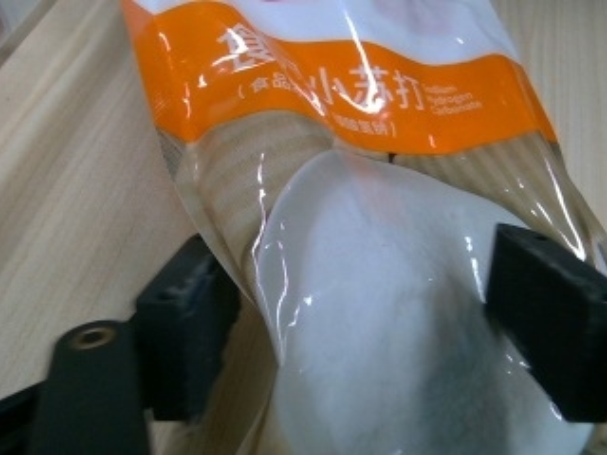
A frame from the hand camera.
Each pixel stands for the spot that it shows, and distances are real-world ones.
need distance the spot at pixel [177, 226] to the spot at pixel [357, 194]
0.058 m
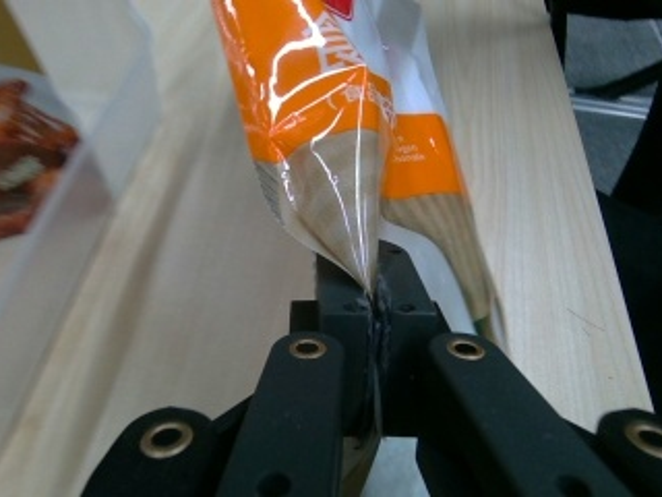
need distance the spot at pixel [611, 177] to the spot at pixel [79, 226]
1.260 m
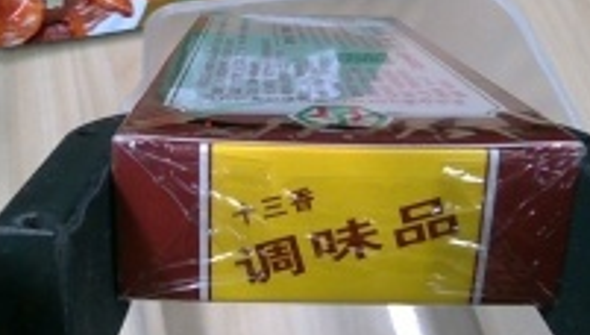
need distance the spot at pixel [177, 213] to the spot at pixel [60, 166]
0.016 m
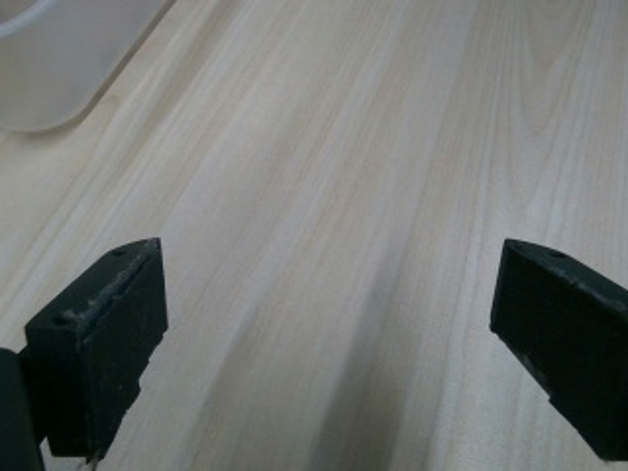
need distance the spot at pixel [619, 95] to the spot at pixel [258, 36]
0.166 m
